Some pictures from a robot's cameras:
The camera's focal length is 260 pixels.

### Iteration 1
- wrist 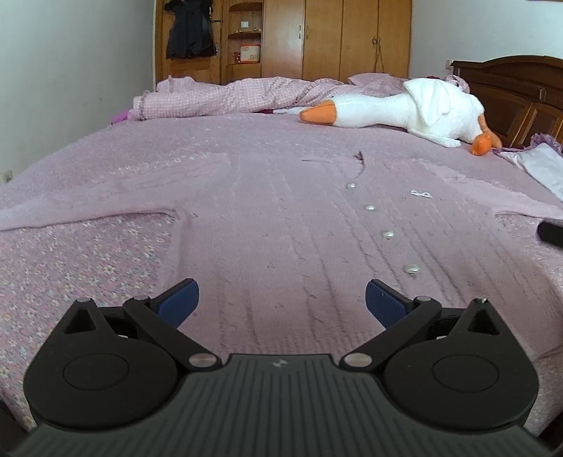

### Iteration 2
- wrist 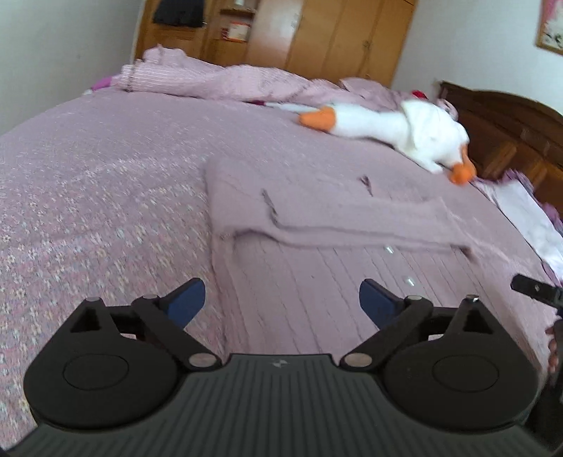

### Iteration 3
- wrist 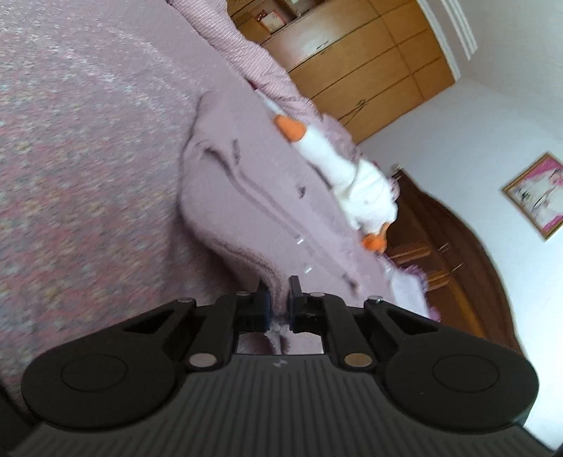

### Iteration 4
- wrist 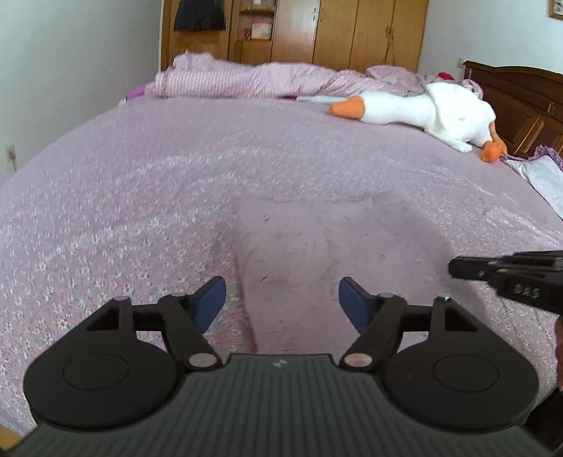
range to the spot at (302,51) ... 92 inches
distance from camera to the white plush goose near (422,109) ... 34 inches
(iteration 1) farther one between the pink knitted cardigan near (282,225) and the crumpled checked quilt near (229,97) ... The crumpled checked quilt
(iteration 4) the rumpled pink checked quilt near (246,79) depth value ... 36 inches
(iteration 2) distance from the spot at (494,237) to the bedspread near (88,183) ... 35 inches
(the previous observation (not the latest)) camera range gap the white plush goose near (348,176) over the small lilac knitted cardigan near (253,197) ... 29 inches
